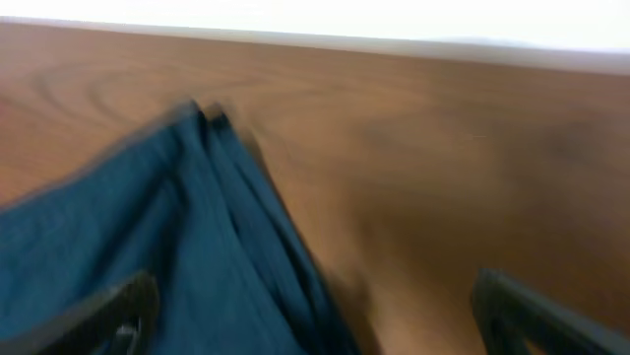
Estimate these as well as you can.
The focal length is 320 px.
The navy cloth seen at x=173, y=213 is located 19.4 centimeters from the end effector's fingertips.
